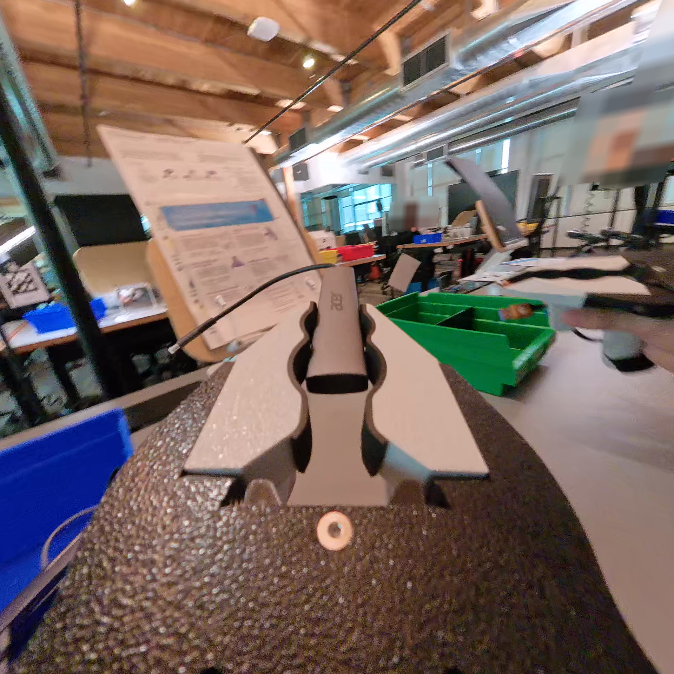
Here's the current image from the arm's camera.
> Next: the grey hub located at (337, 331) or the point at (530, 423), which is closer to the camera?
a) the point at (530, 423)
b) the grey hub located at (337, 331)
b
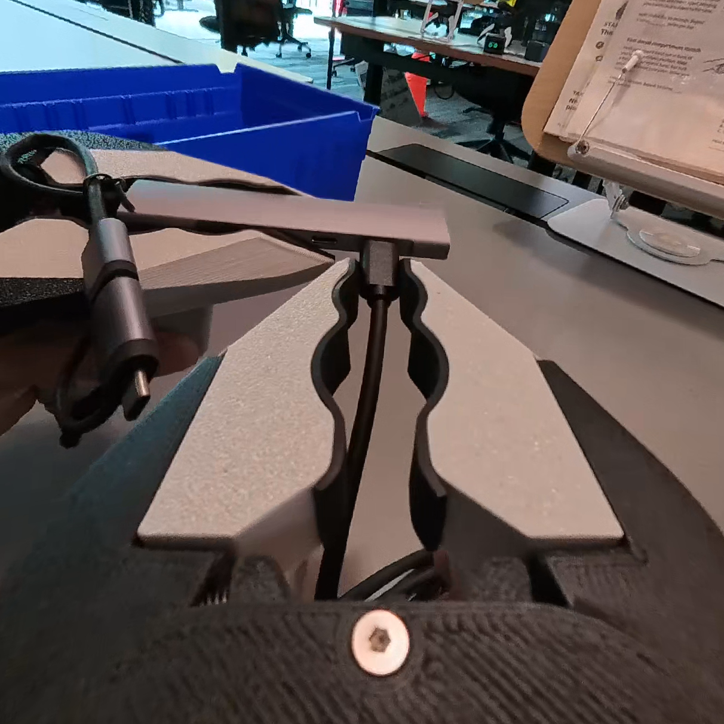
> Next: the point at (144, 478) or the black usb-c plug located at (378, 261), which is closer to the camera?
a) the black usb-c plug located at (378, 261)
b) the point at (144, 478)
b
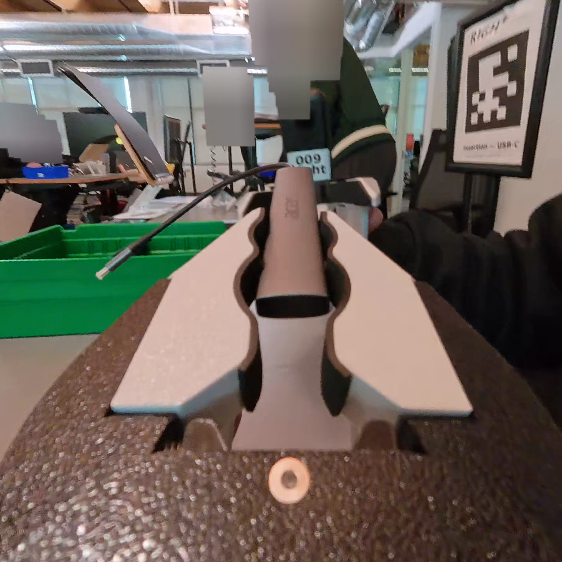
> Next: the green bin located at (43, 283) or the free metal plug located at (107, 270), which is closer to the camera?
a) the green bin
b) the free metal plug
b
